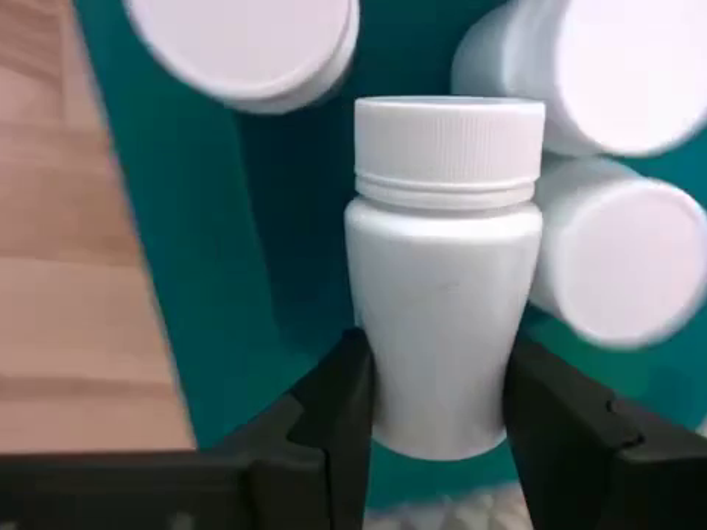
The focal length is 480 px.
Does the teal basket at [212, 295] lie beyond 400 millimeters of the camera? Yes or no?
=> no
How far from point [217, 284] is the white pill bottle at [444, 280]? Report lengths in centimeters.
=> roughly 10.9 centimeters
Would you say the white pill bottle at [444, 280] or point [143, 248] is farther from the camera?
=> point [143, 248]
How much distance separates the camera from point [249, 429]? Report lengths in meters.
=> roughly 0.065 meters
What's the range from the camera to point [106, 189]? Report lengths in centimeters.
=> roughly 15.8 centimeters
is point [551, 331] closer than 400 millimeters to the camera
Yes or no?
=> yes
